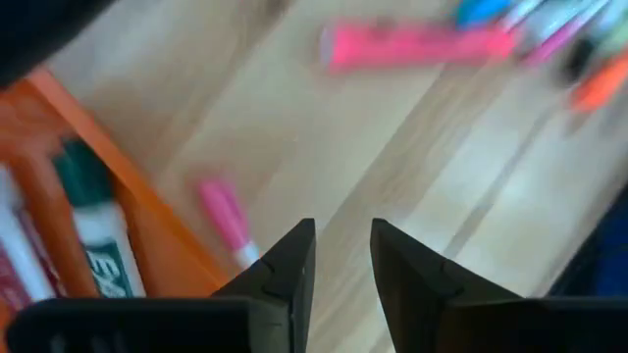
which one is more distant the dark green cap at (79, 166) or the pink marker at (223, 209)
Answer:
pink marker
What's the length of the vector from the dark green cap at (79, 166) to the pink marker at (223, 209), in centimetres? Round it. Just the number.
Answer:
6
